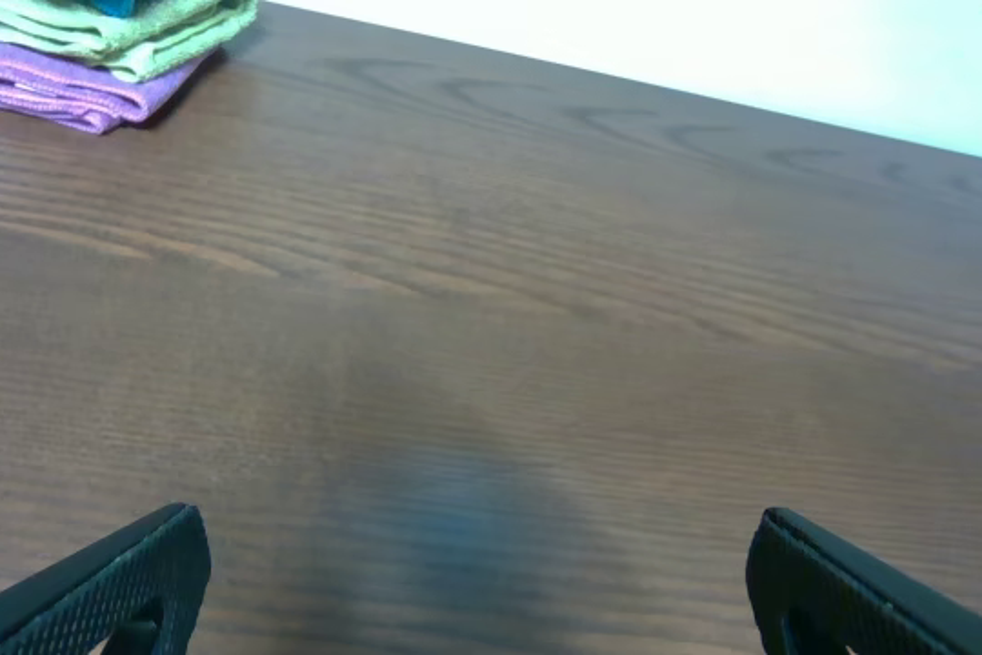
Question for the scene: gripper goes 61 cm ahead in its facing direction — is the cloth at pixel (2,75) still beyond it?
nope

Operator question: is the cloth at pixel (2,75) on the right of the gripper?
nope

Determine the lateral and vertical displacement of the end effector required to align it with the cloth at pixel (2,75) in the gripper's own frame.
left by 26.8 cm, then up by 5.5 cm

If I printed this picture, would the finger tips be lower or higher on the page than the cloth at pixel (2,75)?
lower

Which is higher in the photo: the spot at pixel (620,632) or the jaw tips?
the jaw tips

